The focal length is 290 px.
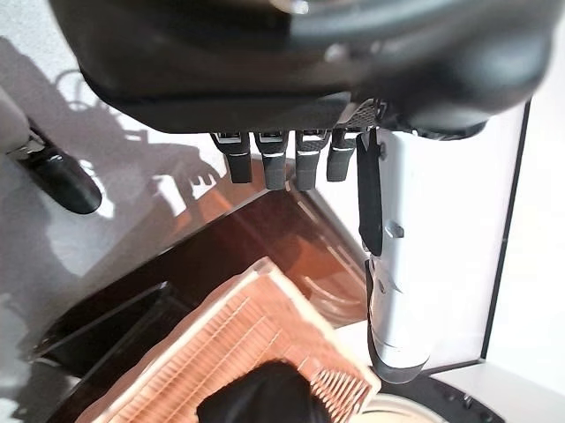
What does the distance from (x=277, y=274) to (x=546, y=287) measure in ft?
5.722

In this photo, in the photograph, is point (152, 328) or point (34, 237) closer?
point (152, 328)

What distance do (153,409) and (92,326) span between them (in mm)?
146

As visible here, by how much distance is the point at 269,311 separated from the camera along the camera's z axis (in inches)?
11.04

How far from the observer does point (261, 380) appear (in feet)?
0.894

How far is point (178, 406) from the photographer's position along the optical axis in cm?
25.4

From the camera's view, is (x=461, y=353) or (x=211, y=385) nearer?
(x=211, y=385)

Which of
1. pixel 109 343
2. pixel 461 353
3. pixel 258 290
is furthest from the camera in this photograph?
pixel 461 353

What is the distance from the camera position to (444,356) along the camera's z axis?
138.9 cm

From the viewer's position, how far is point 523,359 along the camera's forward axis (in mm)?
1419

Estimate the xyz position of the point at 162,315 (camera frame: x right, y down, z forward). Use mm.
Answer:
(-114, 98, 256)

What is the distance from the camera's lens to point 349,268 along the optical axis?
34.6 cm

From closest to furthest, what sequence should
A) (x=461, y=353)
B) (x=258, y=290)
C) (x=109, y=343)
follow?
(x=258, y=290) → (x=109, y=343) → (x=461, y=353)

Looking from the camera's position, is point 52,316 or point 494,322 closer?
point 52,316

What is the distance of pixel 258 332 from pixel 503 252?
169.8cm

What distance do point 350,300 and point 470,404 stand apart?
0.735 feet

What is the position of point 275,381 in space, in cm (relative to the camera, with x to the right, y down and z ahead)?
(-1.3, 16.8, 27.4)

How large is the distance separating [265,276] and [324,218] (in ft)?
0.365

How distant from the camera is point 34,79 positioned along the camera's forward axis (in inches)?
16.85

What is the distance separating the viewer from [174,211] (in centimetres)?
55.4

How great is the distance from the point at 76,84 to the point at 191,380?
0.477m

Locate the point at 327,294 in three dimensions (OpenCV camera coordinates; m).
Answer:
(0.051, 0.120, 0.387)

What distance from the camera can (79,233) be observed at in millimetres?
477
